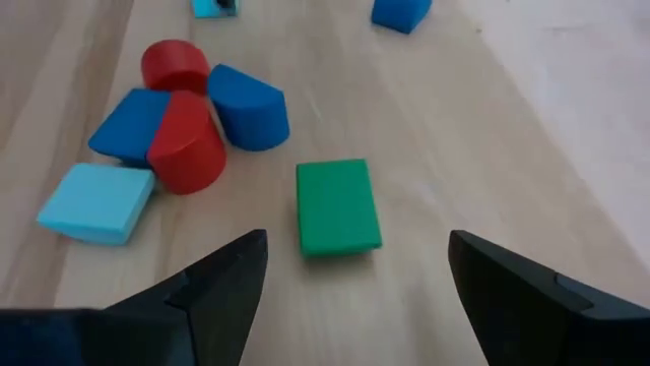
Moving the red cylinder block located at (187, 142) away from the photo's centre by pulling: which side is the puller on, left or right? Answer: left
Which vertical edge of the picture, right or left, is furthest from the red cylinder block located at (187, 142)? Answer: right
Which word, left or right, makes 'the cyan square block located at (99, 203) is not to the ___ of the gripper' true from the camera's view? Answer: right
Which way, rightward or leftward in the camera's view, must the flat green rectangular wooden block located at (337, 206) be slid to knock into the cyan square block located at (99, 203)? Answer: leftward
